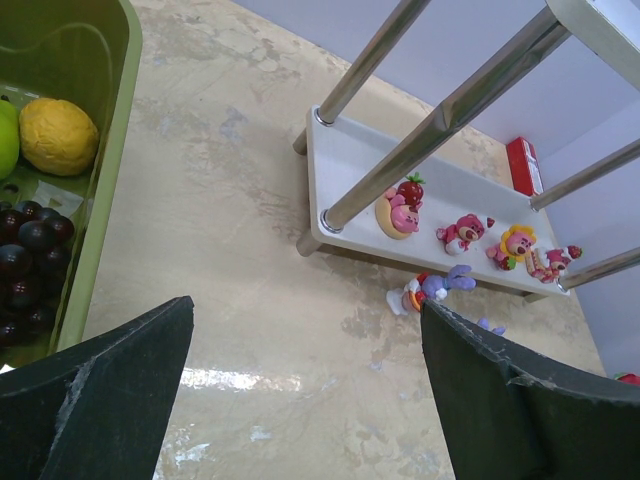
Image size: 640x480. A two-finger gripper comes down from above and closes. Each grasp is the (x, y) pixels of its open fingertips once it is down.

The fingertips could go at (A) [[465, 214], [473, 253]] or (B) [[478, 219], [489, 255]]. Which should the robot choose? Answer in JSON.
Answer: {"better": "A", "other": "slips"}

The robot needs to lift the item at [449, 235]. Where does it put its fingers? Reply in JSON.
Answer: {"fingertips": [[452, 213], [475, 250]]}

